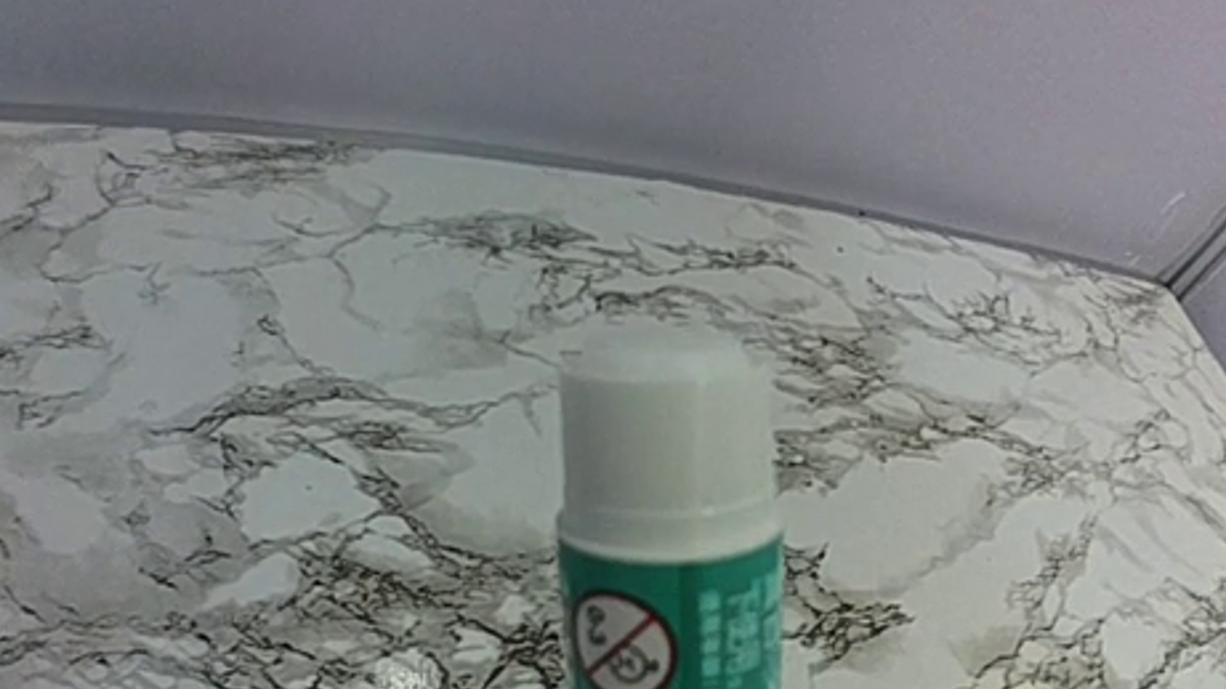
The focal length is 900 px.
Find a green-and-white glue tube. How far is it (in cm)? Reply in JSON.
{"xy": [666, 528], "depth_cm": 7.0}
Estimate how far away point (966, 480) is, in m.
0.52
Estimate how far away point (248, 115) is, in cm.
48.8
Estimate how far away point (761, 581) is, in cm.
7.3
